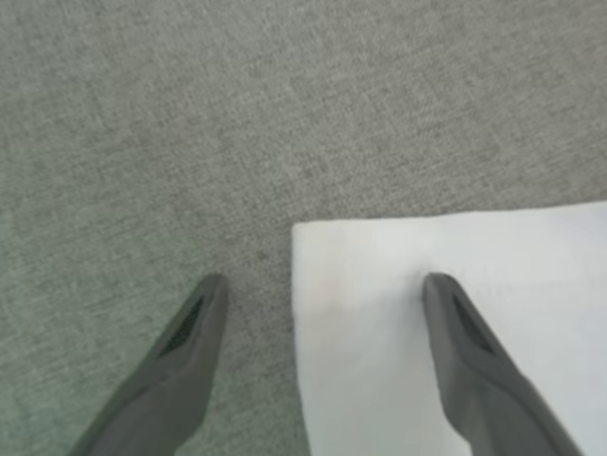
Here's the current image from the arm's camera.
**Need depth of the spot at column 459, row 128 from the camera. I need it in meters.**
0.126m.

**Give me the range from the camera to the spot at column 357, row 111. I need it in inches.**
4.9in.

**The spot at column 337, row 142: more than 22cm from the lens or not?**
No.

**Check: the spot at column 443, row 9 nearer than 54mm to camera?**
No.

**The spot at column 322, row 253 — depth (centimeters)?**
11.3cm.

